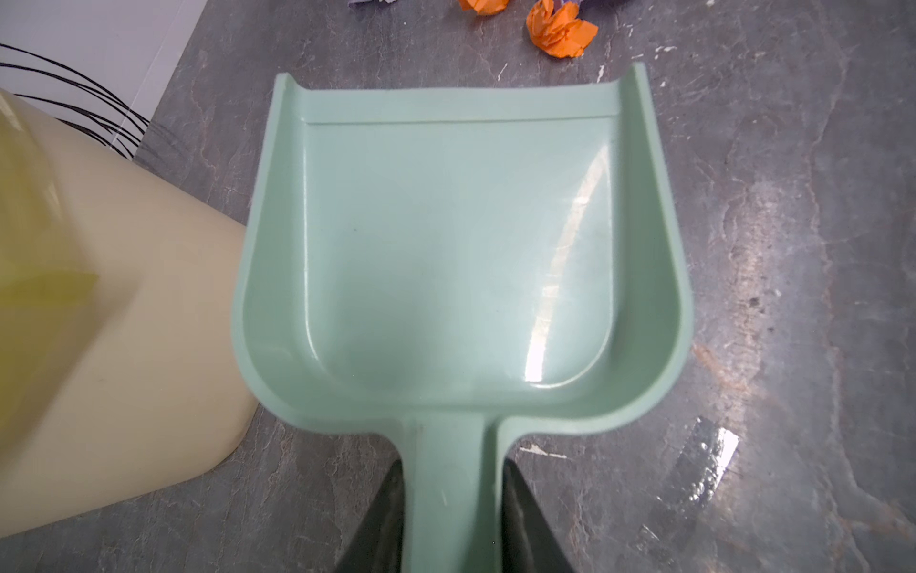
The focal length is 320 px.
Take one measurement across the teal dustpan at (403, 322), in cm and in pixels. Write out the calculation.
Physical size ~ 13.5 cm
Endpoints: (231, 328), (692, 314)
Apparent size = sqrt((692 - 231)**2 + (328 - 314)**2) = 461 px
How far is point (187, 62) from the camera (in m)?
0.42
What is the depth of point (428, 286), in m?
0.13
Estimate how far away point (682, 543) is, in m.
0.15
